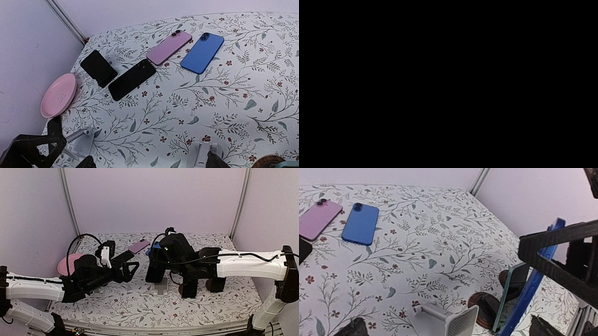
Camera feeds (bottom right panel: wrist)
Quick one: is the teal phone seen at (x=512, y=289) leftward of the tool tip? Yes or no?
no
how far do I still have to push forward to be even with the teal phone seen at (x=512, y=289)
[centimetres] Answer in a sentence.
The approach-axis offset between the TCP and the teal phone seen at (x=512, y=289) is 18.8 centimetres.
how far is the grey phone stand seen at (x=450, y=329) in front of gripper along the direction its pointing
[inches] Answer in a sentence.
For the fingertips to be even with the grey phone stand seen at (x=450, y=329), the arm must advance 3.7 inches.
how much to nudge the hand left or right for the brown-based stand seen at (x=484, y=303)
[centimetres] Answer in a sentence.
The lateral shift required before the jaws line up with the brown-based stand seen at (x=484, y=303) is 7.6 centimetres right.
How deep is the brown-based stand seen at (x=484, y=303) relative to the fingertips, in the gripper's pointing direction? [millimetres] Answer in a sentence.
The forward offset of the brown-based stand seen at (x=484, y=303) from the gripper's fingertips along the gripper's axis is 222 millimetres.
